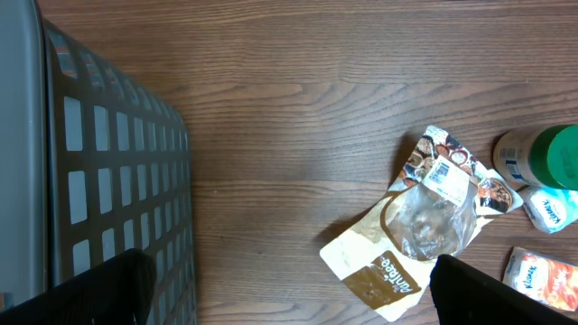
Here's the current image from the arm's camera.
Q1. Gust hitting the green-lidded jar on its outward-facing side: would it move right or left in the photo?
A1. left

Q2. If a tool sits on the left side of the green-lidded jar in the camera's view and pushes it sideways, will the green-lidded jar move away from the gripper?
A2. yes

